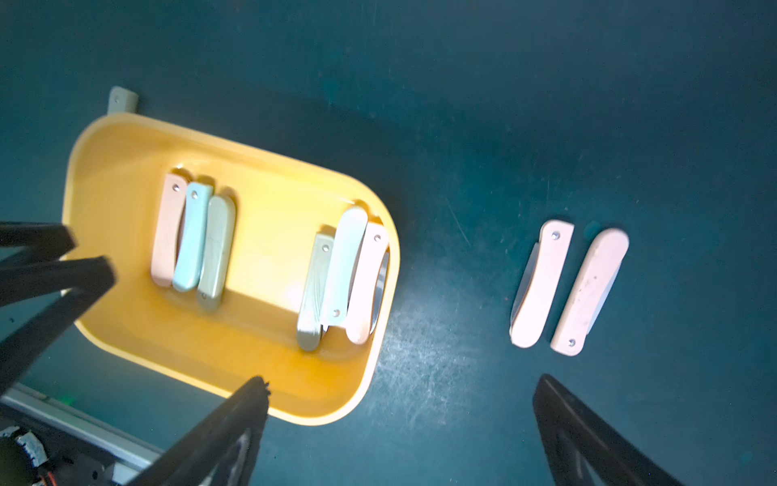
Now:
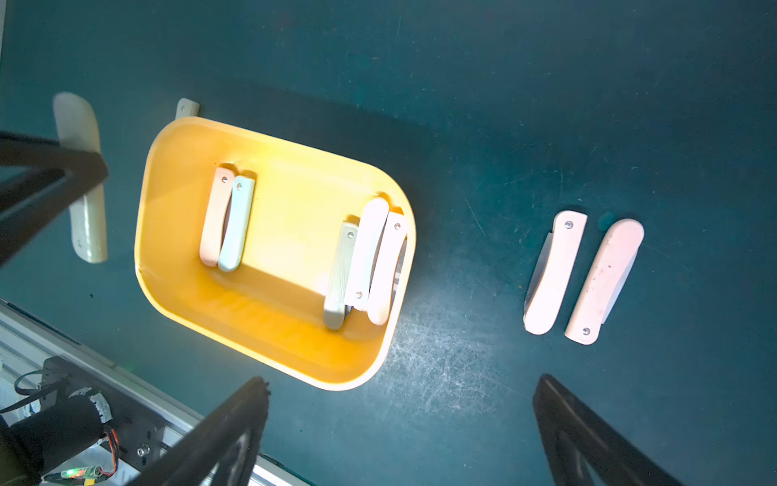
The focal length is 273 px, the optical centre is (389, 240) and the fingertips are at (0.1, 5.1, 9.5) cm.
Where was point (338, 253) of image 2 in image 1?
[312, 268]
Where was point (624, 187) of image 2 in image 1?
[609, 196]
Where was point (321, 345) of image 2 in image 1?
[293, 370]
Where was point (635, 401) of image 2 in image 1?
[617, 407]
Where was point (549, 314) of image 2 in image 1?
[535, 327]
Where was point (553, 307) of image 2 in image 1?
[540, 320]
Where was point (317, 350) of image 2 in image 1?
[289, 377]
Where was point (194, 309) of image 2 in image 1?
[141, 337]
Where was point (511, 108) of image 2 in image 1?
[497, 111]
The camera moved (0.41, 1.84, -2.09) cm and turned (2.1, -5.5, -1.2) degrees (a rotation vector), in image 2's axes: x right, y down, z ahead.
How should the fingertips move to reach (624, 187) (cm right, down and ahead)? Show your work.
Same point in image 1: (609, 196)
Lens distortion: small
With the camera's turn undone = (609, 196) rotated by (-2.1, 5.5, 1.2) degrees = (656, 208)
Disparity in x = 656 - 624 = 32 px
Pixels from centre = 656 - 389 = 267 px
Depth = (focal length * move right - pixels from centre * move ahead) / disparity = (273 * 0.41 - 267 * (-2.09)) / 32 = (111.93 - (-558.03)) / 32 = 669.96 / 32 = 20.9 cm
Right of the camera ≈ 18.1 cm
Down from the camera ≈ -3.8 cm
From the fingertips = (right, down, depth) - fingertips = (18.1, -3.8, 20.9) - (0.1, 5.1, 9.5) = (18.0, -8.9, 11.4) cm
Between the fingers? no
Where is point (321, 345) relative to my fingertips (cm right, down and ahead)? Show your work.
Same point in image 1: (293, 370)
Lens distortion: small
With the camera's turn undone = (293, 370) rotated by (-2.1, 5.5, 1.2) degrees = (317, 377)
Disparity in y = 377 - 345 = 32 px
Pixels from centre = 377 - 240 = 137 px
Depth = (focal length * move down - pixels from centre * move ahead) / disparity = (273 * 1.84 - 137 * (-2.09)) / 32 = (502.32 - (-286.33)) / 32 = 788.65 / 32 = 24.6 cm
Right of the camera ≈ -6.2 cm
Down from the camera ≈ 8.8 cm
From the fingertips = (right, down, depth) - fingertips = (-6.2, 8.8, 24.6) - (0.1, 5.1, 9.5) = (-6.3, 3.7, 15.1) cm
Between the fingers? no
